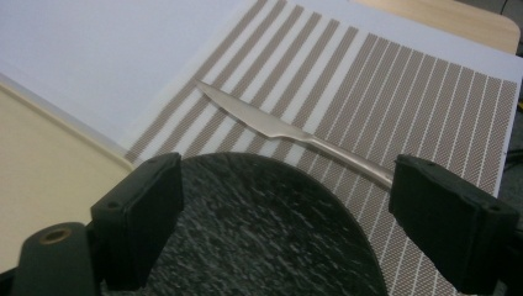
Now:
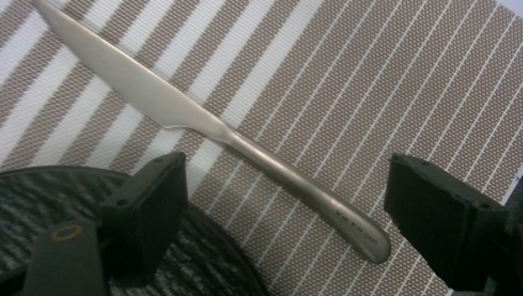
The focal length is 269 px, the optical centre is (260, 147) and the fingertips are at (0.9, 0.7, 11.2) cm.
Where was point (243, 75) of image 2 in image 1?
[312, 106]
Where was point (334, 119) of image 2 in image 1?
[371, 124]
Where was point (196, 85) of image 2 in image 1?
[286, 113]
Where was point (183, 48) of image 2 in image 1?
[276, 96]
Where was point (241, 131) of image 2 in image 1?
[316, 135]
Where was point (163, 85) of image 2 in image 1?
[266, 115]
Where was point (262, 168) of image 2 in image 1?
[332, 157]
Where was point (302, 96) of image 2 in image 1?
[349, 114]
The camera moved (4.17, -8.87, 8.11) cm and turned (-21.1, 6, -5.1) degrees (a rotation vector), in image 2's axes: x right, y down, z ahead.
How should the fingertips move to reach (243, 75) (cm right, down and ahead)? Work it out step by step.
Match in image 1: (312, 106)
Lens distortion: small
Corrected for the turn = (312, 106) rotated by (21.1, -6, 5.1) degrees = (297, -1)
Parallax in y = -1 - 75 = -76 px
Pixels from centre = -1 - 147 = -148 px
Depth = (focal length · move down - pixels from centre · move ahead) / parallax = (269 · (-8.87) - (-148) · 8.11) / (-76) = (-2386.03 - (-1200.28)) / (-76) = -1185.75 / (-76) = 15.6 cm
Right of the camera = (x - centre x) · depth / focal length = (243 - 260) · 15.6 / 269 = -1.0 cm
Down from the camera = (y - centre y) · depth / focal length = (75 - 147) · 15.6 / 269 = -4.2 cm
From the fingertips = (right, down, depth) - fingertips = (-1.0, -4.2, 15.6) - (0.9, 0.7, 11.2) = (-1.9, -4.9, 4.4) cm
Between the fingers? no
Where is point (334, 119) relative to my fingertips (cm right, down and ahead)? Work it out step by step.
Match in image 1: (371, 124)
Lens distortion: small
Corrected for the turn = (371, 124) rotated by (21.1, -6, 5.1) degrees = (354, 29)
Parallax in y = 29 - 119 = -90 px
Pixels from centre = 29 - 147 = -118 px
Depth = (focal length · move down - pixels from centre · move ahead) / parallax = (269 · (-8.87) - (-118) · 8.11) / (-90) = (-2386.03 - (-956.98)) / (-90) = -1429.05 / (-90) = 15.9 cm
Right of the camera = (x - centre x) · depth / focal length = (334 - 260) · 15.9 / 269 = 4.4 cm
Down from the camera = (y - centre y) · depth / focal length = (119 - 147) · 15.9 / 269 = -1.7 cm
From the fingertips = (right, down, depth) - fingertips = (4.4, -1.7, 15.9) - (0.9, 0.7, 11.2) = (3.5, -2.4, 4.7) cm
Between the fingers? no
